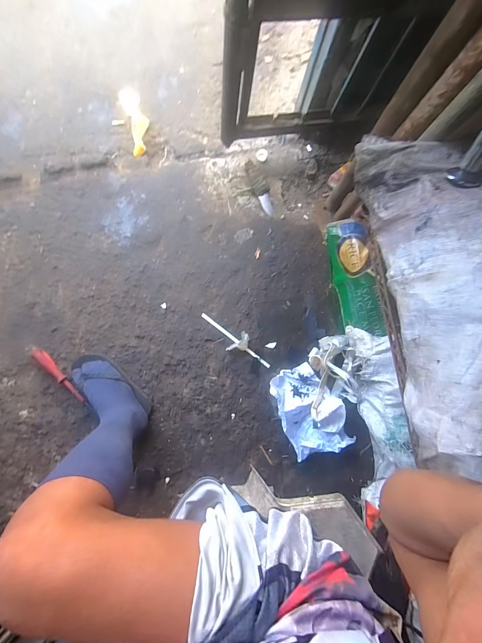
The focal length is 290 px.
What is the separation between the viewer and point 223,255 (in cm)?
87.8

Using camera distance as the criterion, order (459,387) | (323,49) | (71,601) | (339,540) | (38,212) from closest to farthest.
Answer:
(71,601) < (459,387) < (339,540) < (323,49) < (38,212)

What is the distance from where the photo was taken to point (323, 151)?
96.4cm

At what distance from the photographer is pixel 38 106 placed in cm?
108.9

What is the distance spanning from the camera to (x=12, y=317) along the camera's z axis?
2.689ft

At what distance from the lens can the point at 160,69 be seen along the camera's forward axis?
116.5 centimetres

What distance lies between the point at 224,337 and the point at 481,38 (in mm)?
732

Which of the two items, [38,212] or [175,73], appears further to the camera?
[175,73]

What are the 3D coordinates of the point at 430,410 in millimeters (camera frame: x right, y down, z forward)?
(303, 142, 461)

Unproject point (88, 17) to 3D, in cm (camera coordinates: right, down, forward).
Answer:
(-62.3, -124.3, 118.1)

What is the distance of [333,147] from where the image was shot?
97.6 cm

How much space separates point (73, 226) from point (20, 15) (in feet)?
3.476

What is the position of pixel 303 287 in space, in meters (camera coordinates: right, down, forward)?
(0.191, -0.104, 0.876)

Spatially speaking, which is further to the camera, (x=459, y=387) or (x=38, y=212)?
(x=38, y=212)

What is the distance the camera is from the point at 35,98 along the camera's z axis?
109.3cm

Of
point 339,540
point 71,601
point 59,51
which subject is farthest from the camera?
point 59,51

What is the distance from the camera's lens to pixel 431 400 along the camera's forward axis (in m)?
0.470

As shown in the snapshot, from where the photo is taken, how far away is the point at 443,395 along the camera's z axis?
44.6 centimetres

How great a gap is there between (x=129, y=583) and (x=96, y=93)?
1491mm

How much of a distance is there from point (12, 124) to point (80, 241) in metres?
0.636

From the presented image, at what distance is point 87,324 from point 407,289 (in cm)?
81.5

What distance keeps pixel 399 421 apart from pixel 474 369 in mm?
310

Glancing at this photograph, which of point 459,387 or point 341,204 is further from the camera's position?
point 341,204
